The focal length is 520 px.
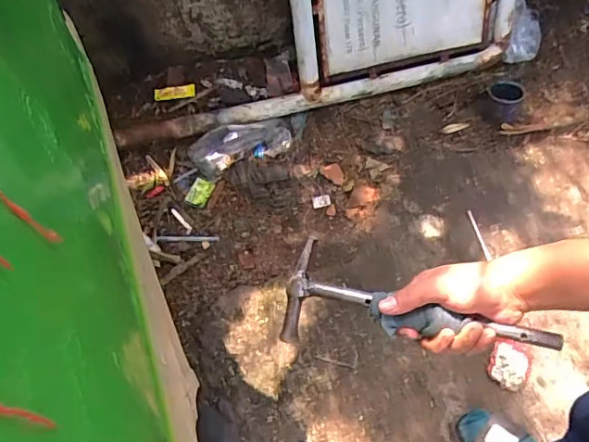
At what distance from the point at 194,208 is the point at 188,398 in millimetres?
799

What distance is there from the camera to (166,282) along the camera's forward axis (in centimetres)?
133.3

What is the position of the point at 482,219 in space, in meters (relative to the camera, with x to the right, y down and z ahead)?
(0.492, -0.005, 1.328)

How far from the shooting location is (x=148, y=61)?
156.6cm

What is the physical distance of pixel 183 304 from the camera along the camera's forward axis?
1.298 metres

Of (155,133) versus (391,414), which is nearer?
(391,414)

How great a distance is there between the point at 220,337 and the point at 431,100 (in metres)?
0.915

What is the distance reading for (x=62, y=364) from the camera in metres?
0.371

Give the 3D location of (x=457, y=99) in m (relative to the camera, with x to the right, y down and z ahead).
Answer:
(0.488, -0.362, 1.517)

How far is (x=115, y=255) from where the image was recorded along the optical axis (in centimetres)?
61.8

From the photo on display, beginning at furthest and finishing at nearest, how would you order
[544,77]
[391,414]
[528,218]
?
[544,77], [528,218], [391,414]

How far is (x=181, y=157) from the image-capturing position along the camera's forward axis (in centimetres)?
148.8

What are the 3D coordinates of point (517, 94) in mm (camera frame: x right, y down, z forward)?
(625, -353, 1419)

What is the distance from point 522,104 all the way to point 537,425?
34.73 inches

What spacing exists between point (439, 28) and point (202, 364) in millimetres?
1136

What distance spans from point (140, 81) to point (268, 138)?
46.1cm

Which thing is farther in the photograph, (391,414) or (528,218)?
(528,218)

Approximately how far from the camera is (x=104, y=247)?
59.6cm

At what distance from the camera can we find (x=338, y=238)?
1362 millimetres

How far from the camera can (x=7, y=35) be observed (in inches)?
22.98

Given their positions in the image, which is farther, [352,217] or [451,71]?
[451,71]

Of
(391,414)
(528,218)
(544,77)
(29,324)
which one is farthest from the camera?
(544,77)

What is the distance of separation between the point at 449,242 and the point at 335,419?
0.519 meters
